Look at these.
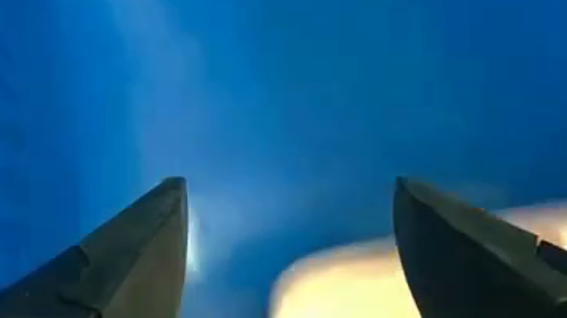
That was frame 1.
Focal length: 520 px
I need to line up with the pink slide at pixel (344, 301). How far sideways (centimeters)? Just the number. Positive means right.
3.1
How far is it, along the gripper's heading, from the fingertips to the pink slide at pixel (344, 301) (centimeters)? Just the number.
9.7
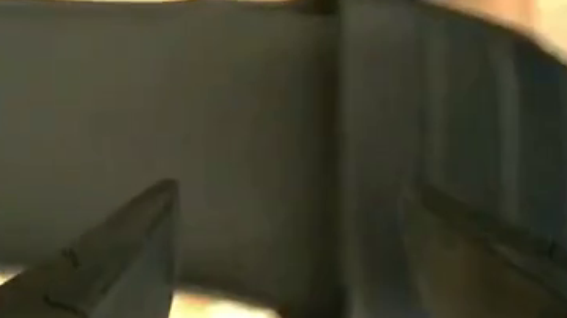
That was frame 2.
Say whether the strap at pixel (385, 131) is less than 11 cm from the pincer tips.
Yes
